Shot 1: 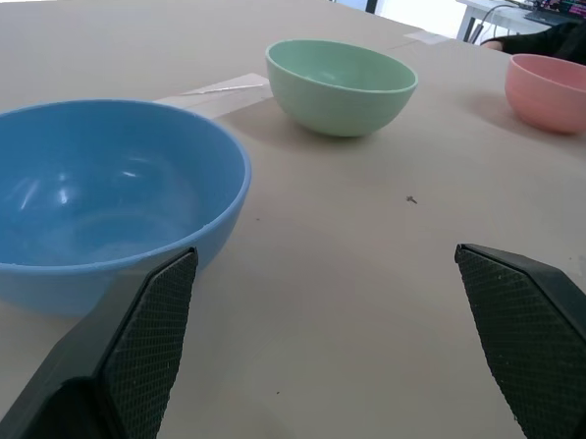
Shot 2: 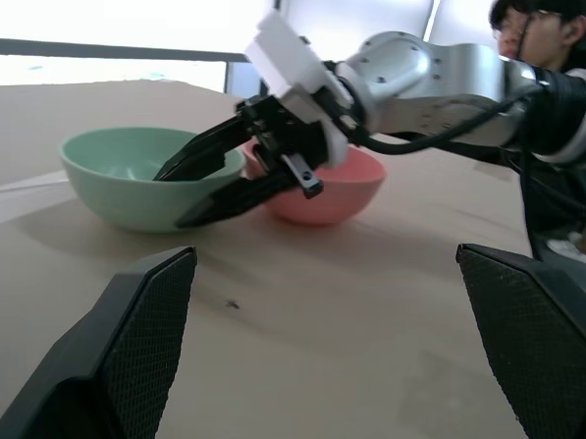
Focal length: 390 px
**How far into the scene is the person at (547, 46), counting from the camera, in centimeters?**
approximately 94.1 centimeters

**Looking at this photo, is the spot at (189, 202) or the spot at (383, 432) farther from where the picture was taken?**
the spot at (189, 202)

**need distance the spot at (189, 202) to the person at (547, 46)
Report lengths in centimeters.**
approximately 105.4 centimeters

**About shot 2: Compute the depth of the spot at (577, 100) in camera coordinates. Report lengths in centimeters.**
approximately 27.0 centimeters

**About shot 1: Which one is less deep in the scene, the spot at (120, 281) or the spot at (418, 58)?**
the spot at (120, 281)

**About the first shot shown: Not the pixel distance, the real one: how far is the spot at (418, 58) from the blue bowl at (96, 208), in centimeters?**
approximately 56.1 centimeters

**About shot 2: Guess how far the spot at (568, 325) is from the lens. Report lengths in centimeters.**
approximately 6.3 centimeters

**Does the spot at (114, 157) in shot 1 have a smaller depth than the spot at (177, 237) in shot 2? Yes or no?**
yes

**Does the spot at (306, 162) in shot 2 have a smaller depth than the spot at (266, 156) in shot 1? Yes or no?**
yes

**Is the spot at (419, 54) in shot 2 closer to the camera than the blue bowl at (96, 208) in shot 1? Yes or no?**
no

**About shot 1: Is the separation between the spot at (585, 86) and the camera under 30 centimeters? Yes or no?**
no

